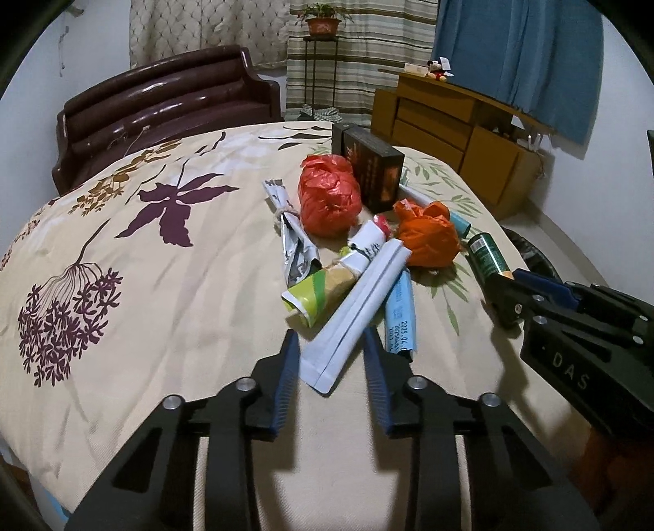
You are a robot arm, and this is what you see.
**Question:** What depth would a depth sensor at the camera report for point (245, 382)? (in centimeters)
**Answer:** 7.6 centimeters.

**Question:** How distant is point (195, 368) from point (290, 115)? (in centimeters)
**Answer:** 263.2 centimeters.

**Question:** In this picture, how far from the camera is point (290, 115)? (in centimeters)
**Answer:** 213.7 centimeters.

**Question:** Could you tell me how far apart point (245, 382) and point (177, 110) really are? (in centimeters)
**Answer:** 228.5 centimeters.

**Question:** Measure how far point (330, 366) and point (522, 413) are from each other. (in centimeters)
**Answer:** 11.5 centimeters.

